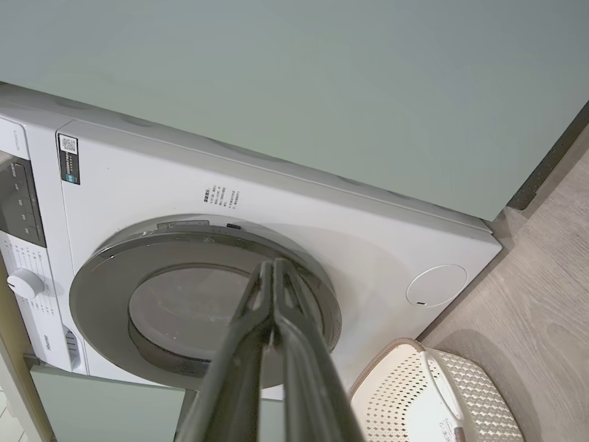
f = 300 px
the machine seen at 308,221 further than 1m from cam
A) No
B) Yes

A

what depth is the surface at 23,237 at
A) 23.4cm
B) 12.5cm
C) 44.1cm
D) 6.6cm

C

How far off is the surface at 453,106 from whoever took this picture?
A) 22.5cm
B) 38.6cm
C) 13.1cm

B

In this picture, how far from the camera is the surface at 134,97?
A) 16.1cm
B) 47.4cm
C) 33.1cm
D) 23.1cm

C

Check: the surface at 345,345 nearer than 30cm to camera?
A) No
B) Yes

A

